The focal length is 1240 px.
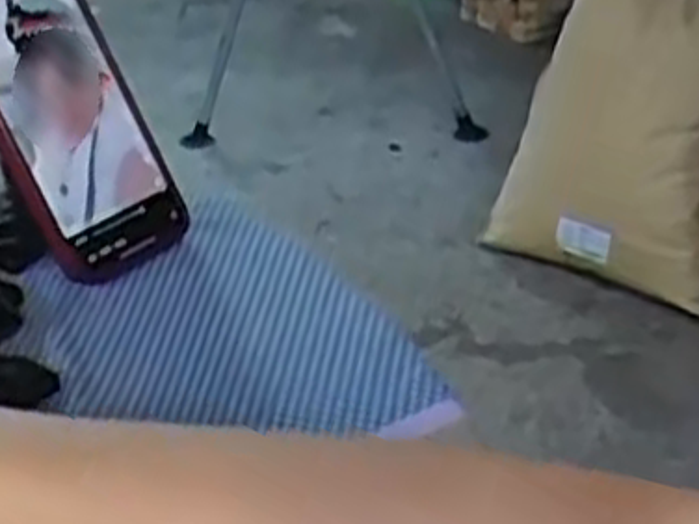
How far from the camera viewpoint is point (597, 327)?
2.018 m

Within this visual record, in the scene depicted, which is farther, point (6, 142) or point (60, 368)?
point (6, 142)

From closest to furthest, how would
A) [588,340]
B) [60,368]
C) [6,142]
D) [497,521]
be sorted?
1. [497,521]
2. [60,368]
3. [6,142]
4. [588,340]

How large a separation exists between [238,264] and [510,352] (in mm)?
1411

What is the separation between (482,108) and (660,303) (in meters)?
0.926

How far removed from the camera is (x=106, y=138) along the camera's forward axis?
62.2cm

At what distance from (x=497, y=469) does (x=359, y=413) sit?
0.233m

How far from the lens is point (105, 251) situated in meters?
0.607

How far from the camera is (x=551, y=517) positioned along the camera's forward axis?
304 mm

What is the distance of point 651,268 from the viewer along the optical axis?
2048mm

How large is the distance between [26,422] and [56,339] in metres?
0.220

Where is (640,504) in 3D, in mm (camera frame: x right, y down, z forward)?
(73, 61, 308)

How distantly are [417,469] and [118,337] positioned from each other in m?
0.290

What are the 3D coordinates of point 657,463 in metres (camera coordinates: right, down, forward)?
(0.441, 0.289, 1.767)

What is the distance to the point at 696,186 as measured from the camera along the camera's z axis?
201.9cm

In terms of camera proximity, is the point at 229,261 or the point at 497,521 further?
the point at 229,261

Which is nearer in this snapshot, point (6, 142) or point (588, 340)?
point (6, 142)

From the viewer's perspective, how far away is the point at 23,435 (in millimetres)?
334

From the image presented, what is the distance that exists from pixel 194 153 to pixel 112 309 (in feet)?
7.668

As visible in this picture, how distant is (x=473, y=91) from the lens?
292.0 centimetres

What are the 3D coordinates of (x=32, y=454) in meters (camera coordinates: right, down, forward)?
(-0.084, 0.051, 0.331)

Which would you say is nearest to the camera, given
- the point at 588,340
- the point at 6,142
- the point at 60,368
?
the point at 60,368

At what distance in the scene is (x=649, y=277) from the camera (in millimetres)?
2068
